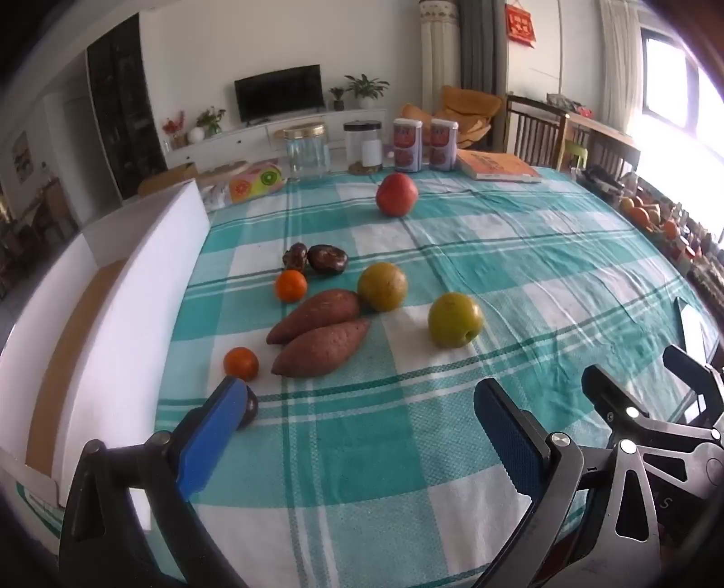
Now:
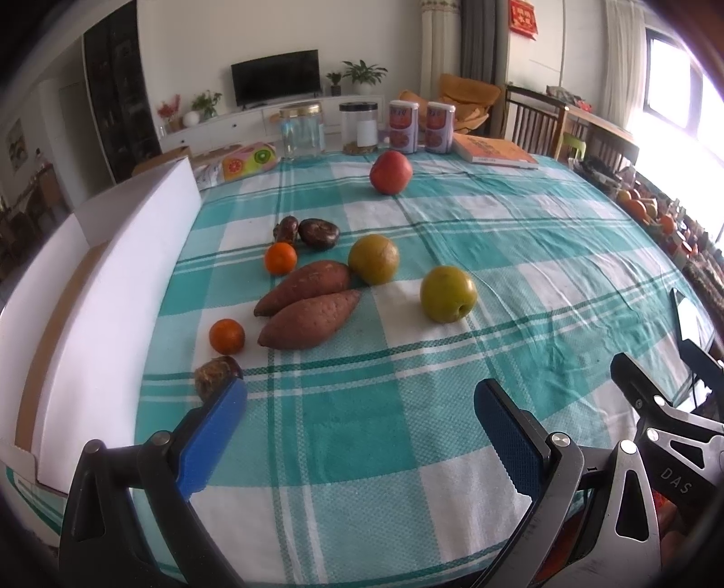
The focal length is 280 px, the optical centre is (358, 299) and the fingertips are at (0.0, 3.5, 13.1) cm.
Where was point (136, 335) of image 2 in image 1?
[150, 360]
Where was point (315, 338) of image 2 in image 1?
[327, 366]
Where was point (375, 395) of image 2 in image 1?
[386, 420]
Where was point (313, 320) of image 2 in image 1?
[325, 349]
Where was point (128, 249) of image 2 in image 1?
[140, 275]
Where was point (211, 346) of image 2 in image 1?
[226, 373]
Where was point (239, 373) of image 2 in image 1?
[254, 401]
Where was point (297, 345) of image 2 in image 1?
[309, 373]
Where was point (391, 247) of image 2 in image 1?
[399, 275]
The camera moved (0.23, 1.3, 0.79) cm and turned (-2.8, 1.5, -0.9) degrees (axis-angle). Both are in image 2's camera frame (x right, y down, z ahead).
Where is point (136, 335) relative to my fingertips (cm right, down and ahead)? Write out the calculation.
In image 1: (150, 360)
Lens distortion: too large to triangulate
Depth ~ 21.0 cm
Right of the camera ~ -21.8 cm
Down from the camera ~ 3.6 cm
Offset = (right, down, depth) - fingertips = (-21.8, 3.6, 21.0) - (0.0, 3.5, 13.1) = (-21.8, 0.1, 7.9) cm
Between the fingers? no
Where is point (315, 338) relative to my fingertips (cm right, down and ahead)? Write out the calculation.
In image 1: (327, 366)
Lens distortion: too large to triangulate
Depth ~ 21.2 cm
Right of the camera = (x - centre x) * depth / focal length = (315 - 358) * 21.2 / 280 = -3.3 cm
Down from the camera = (y - centre y) * depth / focal length = (338 - 299) * 21.2 / 280 = 3.0 cm
Offset = (right, down, depth) - fingertips = (-3.3, 3.0, 21.2) - (0.0, 3.5, 13.1) = (-3.3, -0.5, 8.1) cm
Between the fingers? no
